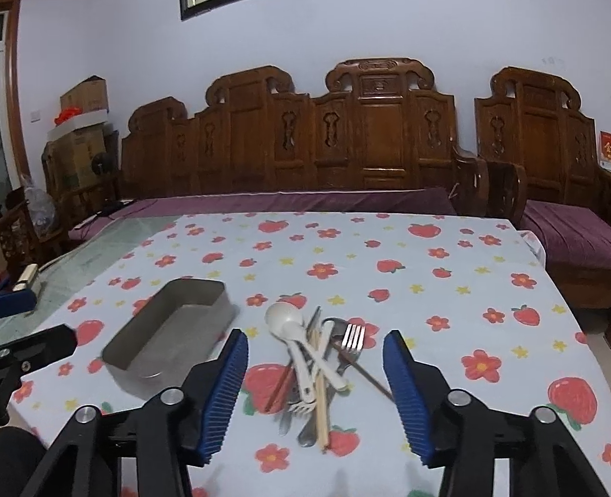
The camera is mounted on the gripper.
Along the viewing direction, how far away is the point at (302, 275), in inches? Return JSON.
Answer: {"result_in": 22.3}
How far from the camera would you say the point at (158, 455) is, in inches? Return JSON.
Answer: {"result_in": 2.0}
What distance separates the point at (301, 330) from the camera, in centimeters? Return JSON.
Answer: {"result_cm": 41.8}
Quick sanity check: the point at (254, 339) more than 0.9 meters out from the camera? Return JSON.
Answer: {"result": false}
